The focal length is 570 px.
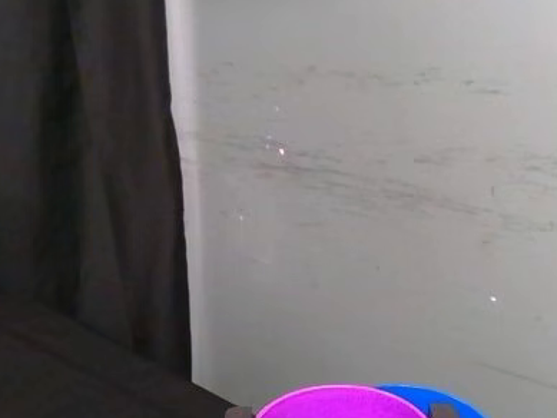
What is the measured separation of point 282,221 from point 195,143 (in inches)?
8.12

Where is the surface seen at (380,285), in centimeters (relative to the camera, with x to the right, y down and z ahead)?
(13.7, 10.4, 75.3)

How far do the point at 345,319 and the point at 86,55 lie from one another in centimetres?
52.5

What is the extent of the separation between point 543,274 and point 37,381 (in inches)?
21.77

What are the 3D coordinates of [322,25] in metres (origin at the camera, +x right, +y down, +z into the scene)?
(0.057, -0.232, 0.725)

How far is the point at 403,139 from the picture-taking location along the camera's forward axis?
0.684 meters

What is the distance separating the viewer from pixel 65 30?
2.590ft

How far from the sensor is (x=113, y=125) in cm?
85.3

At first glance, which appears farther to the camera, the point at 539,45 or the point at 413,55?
the point at 413,55

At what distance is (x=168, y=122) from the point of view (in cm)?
88.4

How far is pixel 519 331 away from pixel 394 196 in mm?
219

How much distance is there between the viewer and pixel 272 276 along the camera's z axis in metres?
0.885

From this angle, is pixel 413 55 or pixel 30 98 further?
pixel 30 98

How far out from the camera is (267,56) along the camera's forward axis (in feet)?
2.603

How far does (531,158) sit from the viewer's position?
58.9 centimetres

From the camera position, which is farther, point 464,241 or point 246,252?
point 246,252

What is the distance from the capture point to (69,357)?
629 mm

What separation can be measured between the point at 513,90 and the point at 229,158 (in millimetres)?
442

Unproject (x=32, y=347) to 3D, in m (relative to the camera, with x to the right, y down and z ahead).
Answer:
(-0.286, 0.161, 0.653)

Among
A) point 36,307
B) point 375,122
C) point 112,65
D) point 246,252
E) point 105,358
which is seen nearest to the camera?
point 105,358

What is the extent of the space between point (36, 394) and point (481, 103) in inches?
21.85

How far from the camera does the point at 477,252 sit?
65.2cm

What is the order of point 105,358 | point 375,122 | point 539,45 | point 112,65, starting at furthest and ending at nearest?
point 112,65
point 375,122
point 105,358
point 539,45
